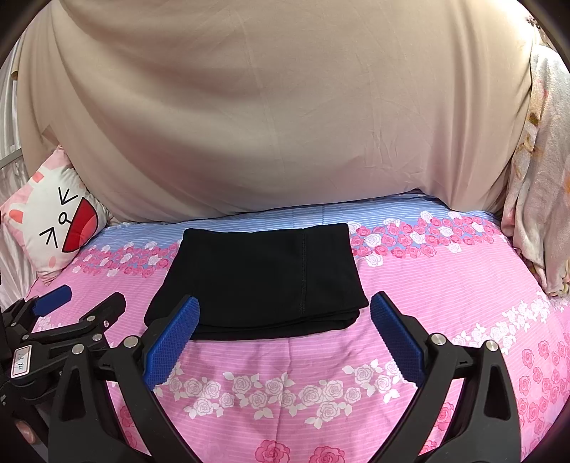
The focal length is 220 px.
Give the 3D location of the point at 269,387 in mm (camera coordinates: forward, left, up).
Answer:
(201, 16, -170)

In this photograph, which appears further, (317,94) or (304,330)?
(317,94)

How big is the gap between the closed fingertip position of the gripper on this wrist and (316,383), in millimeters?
148

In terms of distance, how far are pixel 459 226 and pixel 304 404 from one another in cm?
44.1

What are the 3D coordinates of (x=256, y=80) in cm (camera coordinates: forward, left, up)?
(27.3, 4.0, 22.9)

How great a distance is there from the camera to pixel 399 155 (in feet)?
1.102

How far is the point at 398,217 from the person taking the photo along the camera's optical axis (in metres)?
0.416

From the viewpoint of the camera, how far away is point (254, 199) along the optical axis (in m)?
0.449

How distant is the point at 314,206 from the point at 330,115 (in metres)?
0.221

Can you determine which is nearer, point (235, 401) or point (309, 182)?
point (235, 401)

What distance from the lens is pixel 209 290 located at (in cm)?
29.2

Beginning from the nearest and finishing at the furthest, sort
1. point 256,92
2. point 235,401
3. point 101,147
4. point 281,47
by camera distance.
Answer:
1. point 235,401
2. point 281,47
3. point 256,92
4. point 101,147

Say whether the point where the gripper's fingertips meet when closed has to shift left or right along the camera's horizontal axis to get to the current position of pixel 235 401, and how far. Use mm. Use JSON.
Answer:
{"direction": "left", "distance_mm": 54}

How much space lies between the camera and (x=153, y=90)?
0.278 m

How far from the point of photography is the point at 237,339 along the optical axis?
0.255 metres

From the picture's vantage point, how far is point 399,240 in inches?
14.47

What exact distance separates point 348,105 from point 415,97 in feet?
0.388

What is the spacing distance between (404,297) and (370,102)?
295mm

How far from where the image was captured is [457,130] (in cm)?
27.8

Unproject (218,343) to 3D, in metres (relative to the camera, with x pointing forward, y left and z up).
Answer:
(0.255, 0.084, -0.143)

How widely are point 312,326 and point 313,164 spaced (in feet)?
0.840

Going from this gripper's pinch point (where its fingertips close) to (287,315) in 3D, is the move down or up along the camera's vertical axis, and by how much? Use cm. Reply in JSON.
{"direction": "down", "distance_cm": 5.6}

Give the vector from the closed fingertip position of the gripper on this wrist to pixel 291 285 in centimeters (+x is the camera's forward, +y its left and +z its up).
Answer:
(14.8, -0.9, -3.1)

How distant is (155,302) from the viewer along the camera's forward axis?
0.283 meters

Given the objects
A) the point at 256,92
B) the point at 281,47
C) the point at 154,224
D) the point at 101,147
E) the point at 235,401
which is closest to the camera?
the point at 235,401

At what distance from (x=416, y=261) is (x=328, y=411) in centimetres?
27.2

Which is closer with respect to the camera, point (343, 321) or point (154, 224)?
point (343, 321)
